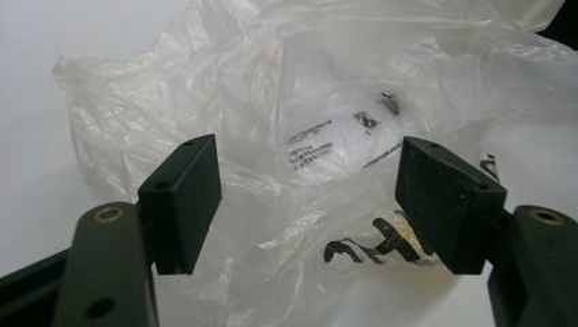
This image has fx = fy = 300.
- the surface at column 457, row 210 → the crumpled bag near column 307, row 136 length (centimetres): 14.2
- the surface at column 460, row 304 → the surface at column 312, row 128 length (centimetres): 14.5
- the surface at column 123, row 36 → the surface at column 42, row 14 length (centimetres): 6.8
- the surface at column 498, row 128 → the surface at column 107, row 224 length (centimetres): 34.4
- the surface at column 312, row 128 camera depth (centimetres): 21.8
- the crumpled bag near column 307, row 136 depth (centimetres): 21.3
